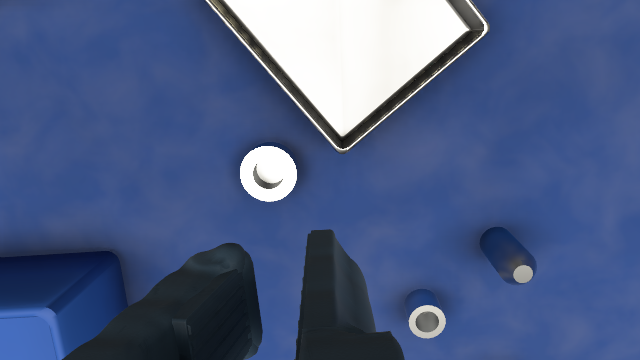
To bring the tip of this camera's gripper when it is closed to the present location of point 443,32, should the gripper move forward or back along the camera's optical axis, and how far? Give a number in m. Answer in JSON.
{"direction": "forward", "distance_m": 0.172}

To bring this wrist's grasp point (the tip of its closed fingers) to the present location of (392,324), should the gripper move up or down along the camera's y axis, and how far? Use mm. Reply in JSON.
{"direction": "down", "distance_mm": 84}

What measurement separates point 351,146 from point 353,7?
0.099 m

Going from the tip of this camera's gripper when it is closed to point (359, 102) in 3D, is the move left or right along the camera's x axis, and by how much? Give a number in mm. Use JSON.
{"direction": "right", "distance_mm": 33}

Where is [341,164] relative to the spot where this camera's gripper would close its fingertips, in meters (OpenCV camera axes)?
(0.020, -0.047, 0.201)

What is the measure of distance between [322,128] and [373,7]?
94 mm

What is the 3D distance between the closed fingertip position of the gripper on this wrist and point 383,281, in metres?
0.235

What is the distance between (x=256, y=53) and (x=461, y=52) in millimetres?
135

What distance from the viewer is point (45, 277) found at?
14.38 inches

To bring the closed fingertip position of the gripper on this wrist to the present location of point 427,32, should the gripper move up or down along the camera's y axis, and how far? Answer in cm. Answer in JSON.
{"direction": "up", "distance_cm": 14.0}

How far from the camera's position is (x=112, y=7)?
1.212 feet

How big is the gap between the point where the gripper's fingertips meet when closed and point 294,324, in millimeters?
250

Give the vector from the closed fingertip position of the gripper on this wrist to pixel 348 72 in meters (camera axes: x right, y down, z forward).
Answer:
(0.024, -0.113, 0.181)

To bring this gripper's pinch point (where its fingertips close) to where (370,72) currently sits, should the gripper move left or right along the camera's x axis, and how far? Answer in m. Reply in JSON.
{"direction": "right", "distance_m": 0.040}

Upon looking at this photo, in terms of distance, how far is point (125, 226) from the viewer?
410 mm

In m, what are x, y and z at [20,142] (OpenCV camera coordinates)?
(-0.231, -0.029, 0.396)

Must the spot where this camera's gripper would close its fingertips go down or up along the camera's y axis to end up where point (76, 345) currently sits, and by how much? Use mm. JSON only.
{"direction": "down", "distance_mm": 74}

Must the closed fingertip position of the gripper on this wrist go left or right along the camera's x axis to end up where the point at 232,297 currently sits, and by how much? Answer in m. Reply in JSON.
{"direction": "left", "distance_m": 0.024}

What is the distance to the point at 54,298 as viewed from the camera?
1.085 feet

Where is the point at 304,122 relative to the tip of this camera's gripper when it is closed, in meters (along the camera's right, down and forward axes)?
(-0.008, -0.079, 0.194)
